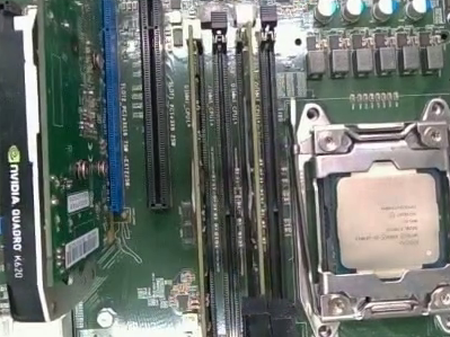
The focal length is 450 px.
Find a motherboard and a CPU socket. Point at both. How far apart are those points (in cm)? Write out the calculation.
Motherboard: at (282, 87), depth: about 19.6 cm
CPU socket: at (385, 239), depth: about 18.8 cm
Offset in the image plane: about 7.8 cm
Depth offset = 19.6 - 18.8 = 0.8 cm
Total distance = sqrt(offset in the image plane^2 + depth offset^2) = sqrt(7.8^2 + 0.8^2) = 7.8 cm
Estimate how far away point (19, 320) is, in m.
0.13
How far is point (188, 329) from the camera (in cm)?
19.1
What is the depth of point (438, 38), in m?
0.20
